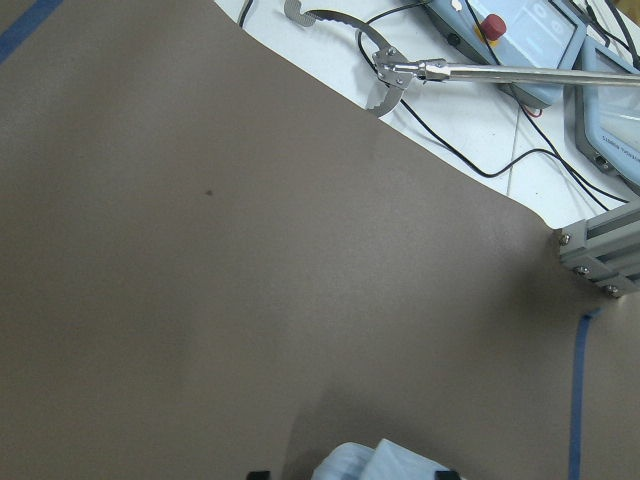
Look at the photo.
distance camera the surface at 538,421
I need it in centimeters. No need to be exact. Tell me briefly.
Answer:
Approximately 29 cm.
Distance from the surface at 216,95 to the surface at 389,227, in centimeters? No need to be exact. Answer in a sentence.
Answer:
I'd say 13 cm.
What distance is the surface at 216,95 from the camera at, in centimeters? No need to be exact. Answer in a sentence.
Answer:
That's 27 cm.
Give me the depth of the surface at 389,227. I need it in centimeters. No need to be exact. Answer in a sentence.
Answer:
It's about 30 cm away.
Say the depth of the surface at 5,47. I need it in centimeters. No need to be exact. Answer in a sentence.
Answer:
It's about 23 cm away.
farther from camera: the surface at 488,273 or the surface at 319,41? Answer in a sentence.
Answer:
The surface at 319,41 is more distant.
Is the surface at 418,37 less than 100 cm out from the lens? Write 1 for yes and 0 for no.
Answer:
1
